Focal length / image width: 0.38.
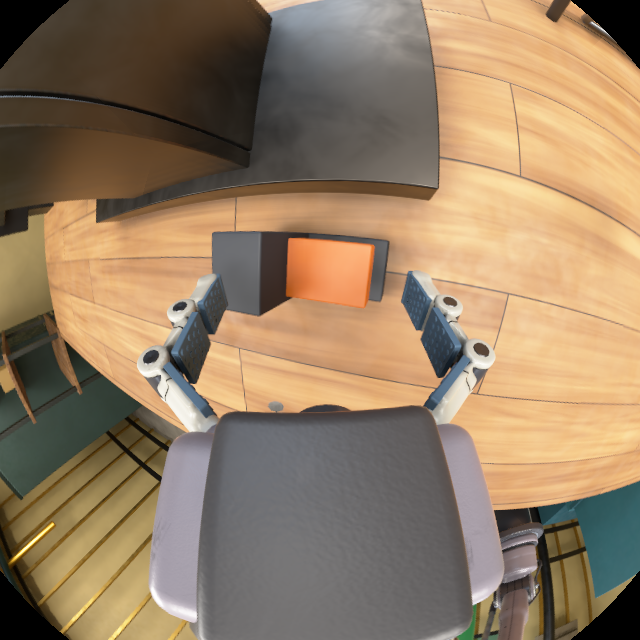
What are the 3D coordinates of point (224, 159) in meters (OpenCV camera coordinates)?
(-0.080, -0.134, 0.164)

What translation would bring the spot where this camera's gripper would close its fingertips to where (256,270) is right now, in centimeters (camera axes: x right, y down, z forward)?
(-4.0, -1.4, 2.1)

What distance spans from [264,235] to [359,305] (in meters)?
0.089

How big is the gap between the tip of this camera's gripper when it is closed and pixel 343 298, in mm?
57

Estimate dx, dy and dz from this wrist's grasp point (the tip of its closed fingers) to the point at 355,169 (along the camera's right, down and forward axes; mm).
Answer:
(32, -102, 32)

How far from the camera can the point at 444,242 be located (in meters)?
0.219

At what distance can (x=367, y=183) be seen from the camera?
0.178m

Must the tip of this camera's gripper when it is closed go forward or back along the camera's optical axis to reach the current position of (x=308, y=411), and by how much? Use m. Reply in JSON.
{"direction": "back", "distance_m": 0.104}

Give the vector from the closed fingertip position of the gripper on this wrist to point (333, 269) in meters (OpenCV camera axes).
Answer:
(0.013, -0.019, 0.048)

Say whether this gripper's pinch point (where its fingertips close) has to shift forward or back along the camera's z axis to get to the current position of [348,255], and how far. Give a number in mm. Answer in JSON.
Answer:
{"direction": "forward", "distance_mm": 41}

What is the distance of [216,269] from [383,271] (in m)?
0.146

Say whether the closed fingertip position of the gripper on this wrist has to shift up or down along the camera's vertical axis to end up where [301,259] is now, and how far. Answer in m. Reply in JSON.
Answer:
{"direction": "up", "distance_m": 0.029}

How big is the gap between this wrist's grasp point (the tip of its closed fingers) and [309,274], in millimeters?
58

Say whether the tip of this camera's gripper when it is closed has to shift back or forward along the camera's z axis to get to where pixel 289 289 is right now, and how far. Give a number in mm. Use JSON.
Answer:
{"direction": "forward", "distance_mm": 65}

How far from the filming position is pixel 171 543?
0.088 ft

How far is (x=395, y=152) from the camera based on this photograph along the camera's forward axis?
157 millimetres

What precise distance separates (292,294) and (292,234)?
51mm

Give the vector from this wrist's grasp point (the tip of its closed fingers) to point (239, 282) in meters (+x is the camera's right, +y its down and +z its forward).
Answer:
(-0.054, -0.007, 0.028)

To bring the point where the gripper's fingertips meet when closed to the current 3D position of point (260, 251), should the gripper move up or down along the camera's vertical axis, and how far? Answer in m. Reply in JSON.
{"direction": "up", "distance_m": 0.026}

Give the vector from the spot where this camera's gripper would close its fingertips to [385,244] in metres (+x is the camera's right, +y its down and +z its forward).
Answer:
(0.063, -0.049, 0.073)
